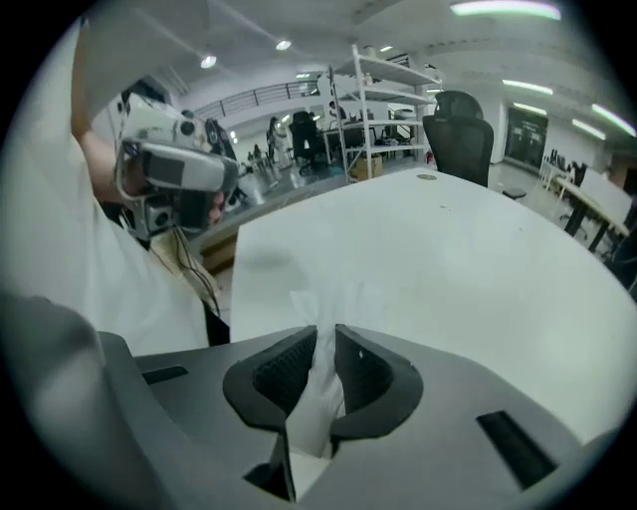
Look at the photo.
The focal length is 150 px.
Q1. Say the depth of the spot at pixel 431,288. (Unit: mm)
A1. around 131 mm

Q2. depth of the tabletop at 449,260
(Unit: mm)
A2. around 148 mm

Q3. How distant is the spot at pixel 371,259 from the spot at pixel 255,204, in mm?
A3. around 2476 mm

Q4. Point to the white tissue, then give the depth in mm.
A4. 321,393, 92 mm

